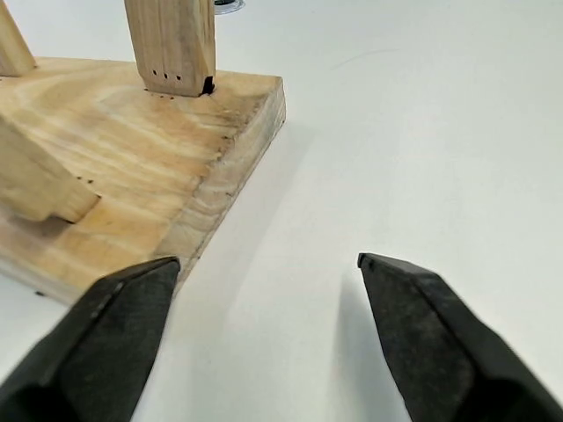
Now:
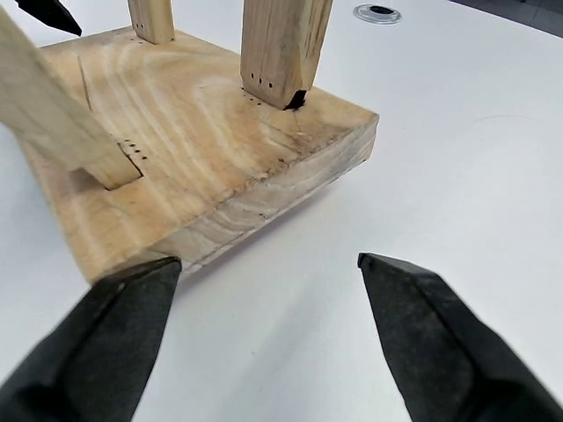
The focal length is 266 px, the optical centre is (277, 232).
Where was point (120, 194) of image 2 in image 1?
moved
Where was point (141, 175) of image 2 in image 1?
moved
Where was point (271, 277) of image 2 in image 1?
hidden
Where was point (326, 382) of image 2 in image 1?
out of view
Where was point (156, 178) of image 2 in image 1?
moved
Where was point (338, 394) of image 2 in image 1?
out of view
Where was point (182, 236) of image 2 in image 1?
moved
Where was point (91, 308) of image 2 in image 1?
on the gripper
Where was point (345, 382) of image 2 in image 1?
out of view
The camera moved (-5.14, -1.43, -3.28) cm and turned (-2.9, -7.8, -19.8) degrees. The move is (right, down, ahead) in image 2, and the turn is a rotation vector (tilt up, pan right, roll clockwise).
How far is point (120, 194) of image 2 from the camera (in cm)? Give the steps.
In image 1: it moved, so can't triangulate
Estimated depth: about 10.5 cm
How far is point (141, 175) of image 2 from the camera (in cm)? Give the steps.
In image 1: it moved, so can't triangulate
Estimated depth: about 11.0 cm
